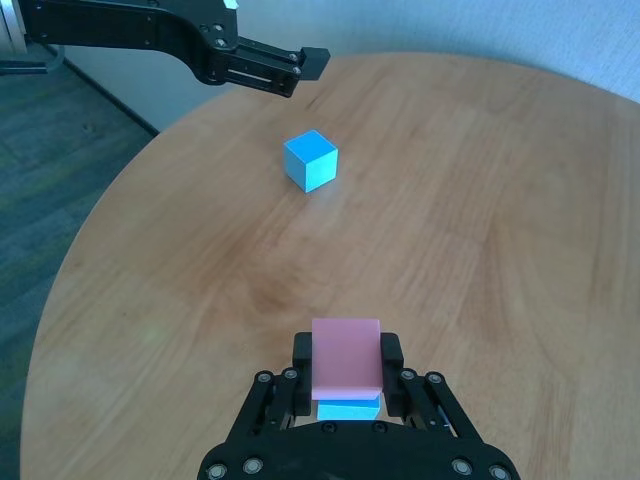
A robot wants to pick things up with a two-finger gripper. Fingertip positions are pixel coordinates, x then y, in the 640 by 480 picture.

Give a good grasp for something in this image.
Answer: [[281, 158], [316, 191]]

